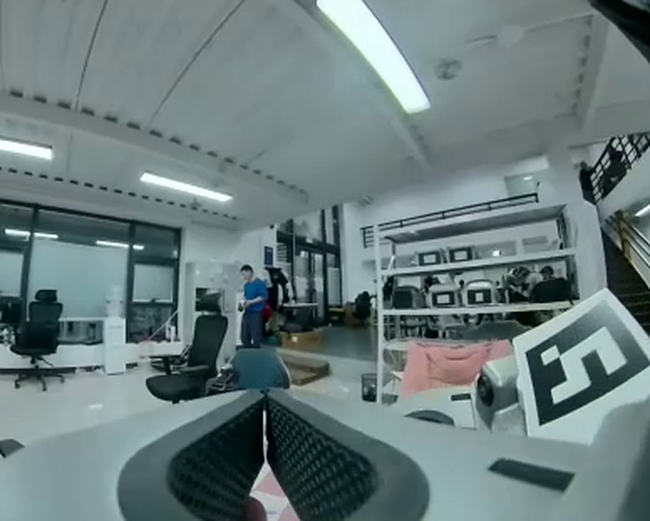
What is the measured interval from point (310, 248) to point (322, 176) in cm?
324.2

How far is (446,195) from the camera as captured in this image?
733.6cm

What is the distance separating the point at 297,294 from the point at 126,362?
4158 mm

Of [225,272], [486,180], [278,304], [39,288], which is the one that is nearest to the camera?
[39,288]

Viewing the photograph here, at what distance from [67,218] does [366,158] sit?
4771 millimetres

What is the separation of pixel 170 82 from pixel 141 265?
345.6 centimetres

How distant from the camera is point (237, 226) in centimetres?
526.1

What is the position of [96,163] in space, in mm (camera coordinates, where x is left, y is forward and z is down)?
(2966, 2386, -1356)

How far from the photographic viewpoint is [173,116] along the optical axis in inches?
79.32

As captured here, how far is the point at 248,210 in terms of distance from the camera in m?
4.80

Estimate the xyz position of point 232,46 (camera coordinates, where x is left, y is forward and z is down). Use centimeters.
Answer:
(59.7, 144.9, -159.6)

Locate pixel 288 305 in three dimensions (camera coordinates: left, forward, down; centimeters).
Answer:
(77.2, 546.6, 99.8)

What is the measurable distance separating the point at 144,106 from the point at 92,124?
22.52 inches

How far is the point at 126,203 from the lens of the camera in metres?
3.46

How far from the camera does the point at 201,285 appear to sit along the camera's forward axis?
13.449 ft

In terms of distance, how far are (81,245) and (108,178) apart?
129.0 cm

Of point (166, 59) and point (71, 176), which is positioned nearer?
point (166, 59)

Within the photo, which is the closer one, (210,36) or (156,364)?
(210,36)

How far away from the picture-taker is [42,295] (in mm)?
2100

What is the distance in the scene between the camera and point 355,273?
25.554 feet

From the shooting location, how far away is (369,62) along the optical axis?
1406mm

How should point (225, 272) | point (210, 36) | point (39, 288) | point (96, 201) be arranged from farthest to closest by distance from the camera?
1. point (225, 272)
2. point (96, 201)
3. point (39, 288)
4. point (210, 36)

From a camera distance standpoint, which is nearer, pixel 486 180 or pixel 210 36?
pixel 210 36
